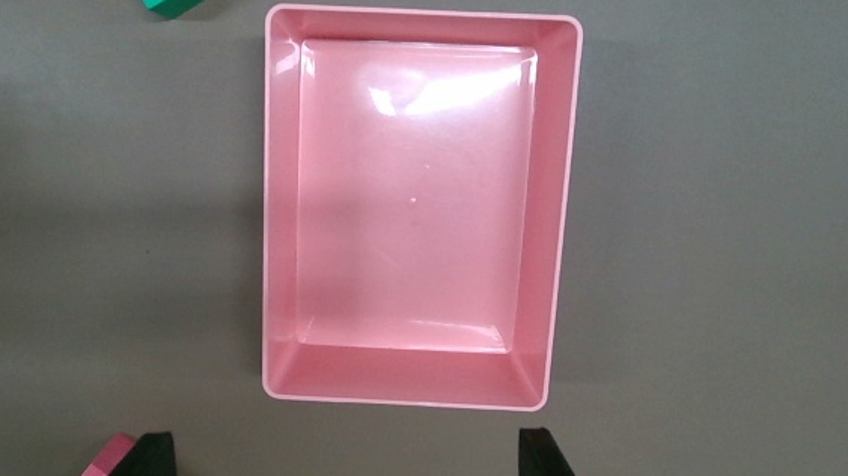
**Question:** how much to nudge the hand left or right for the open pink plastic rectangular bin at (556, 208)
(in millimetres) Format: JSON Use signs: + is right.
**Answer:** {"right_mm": 153}

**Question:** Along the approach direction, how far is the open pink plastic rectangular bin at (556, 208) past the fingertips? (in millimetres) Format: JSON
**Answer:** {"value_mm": 316}

